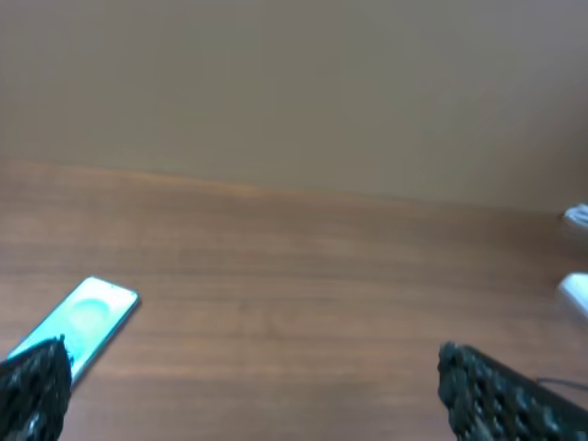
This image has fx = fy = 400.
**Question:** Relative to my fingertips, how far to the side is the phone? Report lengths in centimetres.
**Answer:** I'd say 18.1 centimetres left.

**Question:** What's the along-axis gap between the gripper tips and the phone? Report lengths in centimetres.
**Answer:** Still 27.0 centimetres.

